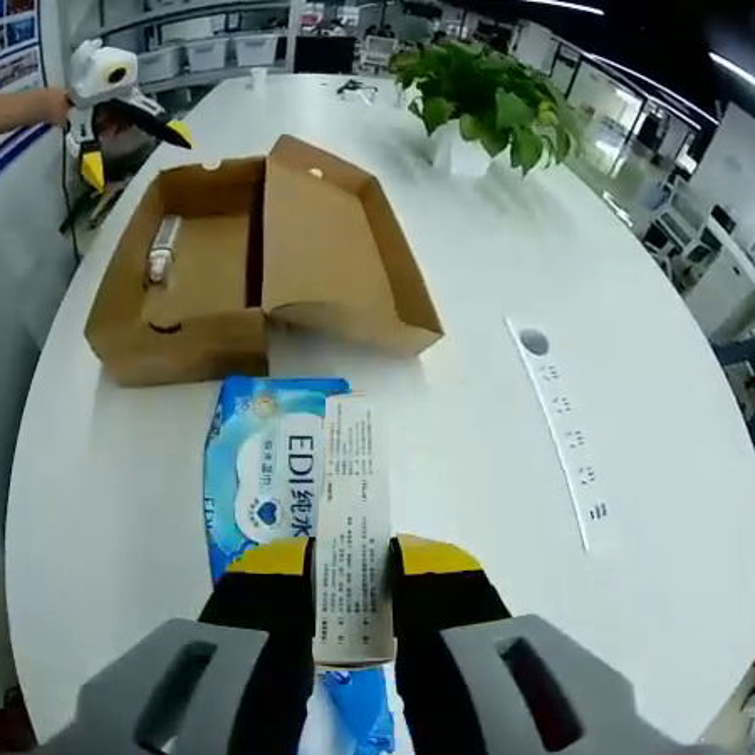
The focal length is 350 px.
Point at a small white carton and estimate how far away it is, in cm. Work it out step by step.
Location: (353, 542)
Edges: (317, 530), (390, 530)
Apparent size = 390 − 317 = 73 px
Physical size ≈ 2.5 cm
Distance = focal length × physical size / apparent size = 350 × 2.5 / 73 = 12.0 cm
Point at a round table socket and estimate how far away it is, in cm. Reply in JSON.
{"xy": [536, 343], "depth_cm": 38.5}
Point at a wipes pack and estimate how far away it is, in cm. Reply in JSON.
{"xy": [265, 482], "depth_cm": 23.5}
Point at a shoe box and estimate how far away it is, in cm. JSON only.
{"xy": [252, 264], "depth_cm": 39.3}
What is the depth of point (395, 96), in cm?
98.8
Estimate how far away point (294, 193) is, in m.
0.37
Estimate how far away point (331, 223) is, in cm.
38.4
